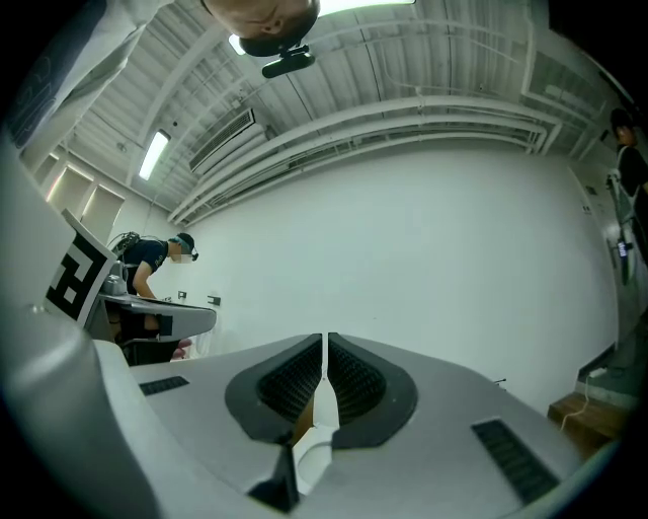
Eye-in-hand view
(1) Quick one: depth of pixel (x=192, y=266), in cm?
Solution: Roughly 206.3cm
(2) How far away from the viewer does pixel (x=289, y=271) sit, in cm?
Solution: Roughly 127.0cm
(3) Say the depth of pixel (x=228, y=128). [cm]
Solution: Roughly 113.5cm
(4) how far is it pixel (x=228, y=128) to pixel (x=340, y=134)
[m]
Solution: Roughly 1.161m
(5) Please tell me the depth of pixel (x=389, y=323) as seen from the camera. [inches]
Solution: Roughly 33.9in
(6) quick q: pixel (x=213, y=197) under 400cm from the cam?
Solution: Yes
